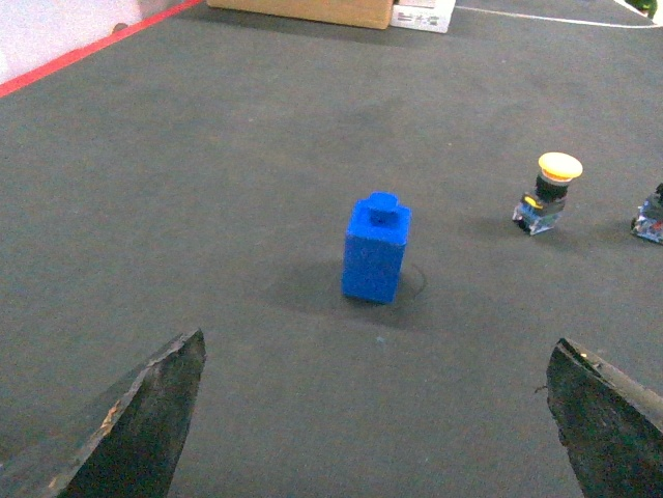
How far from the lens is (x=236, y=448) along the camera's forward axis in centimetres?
26.9

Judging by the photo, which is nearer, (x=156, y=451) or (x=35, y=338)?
(x=156, y=451)

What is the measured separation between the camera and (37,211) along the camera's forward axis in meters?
0.43

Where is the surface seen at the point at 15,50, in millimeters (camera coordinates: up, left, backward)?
(342, 533, -680)

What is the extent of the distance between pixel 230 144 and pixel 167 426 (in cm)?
51.8

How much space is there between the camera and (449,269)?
397 mm

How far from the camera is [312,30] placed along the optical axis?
3.165ft

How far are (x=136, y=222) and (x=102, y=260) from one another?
0.06 m

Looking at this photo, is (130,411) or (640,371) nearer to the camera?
(130,411)

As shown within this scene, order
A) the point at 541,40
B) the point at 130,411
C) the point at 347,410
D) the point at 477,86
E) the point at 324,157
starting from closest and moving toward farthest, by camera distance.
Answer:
the point at 130,411, the point at 347,410, the point at 324,157, the point at 477,86, the point at 541,40

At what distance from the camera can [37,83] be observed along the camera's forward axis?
666 mm

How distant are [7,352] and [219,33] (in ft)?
2.70

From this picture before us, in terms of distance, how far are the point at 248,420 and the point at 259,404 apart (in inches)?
0.53

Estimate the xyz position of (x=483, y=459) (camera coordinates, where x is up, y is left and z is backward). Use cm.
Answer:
(-13.0, -9.2, -27.3)

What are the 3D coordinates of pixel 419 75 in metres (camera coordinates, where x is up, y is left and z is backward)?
(0.354, -0.147, -0.801)

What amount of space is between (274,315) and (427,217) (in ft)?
0.68

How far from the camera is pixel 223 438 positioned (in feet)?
0.90

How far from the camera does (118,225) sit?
0.42 m

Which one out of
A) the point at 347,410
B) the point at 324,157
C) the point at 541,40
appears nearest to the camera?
the point at 347,410

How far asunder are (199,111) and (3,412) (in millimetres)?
474

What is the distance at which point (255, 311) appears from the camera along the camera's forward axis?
0.35 m

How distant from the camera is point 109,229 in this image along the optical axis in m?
0.41

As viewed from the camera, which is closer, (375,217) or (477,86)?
(375,217)
